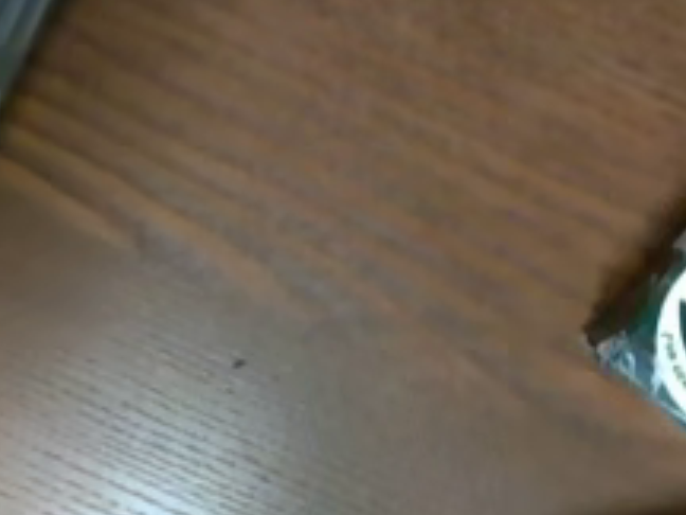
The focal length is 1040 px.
Query: what's the real distance the spot at column 109, row 373 to the spot at column 516, row 96
Answer in centimeters. Digits only.
Result: 15.2
Query: The spot at column 674, row 160 to the spot at column 620, row 503, how far, in centimeters? Digits only.
Result: 10.6
Query: The spot at column 39, row 125 — depth, in centimeters? Digits only.
Result: 32.0
Query: Using depth, how far is the spot at column 39, row 125 from the spot at column 420, row 475, in centimeters? Digits only.
Result: 16.1
Query: How far away from the viewer does the spot at column 620, row 503 sit, in centimeters? Digits only.
Result: 31.9
Query: What is the distance between the camera and the spot at column 204, row 20, in centimeters? Digits only.
Result: 31.6
Query: Estimate how far from the lens the spot at column 674, row 160 is. Answer in centimeters. Digits only.
Result: 31.3
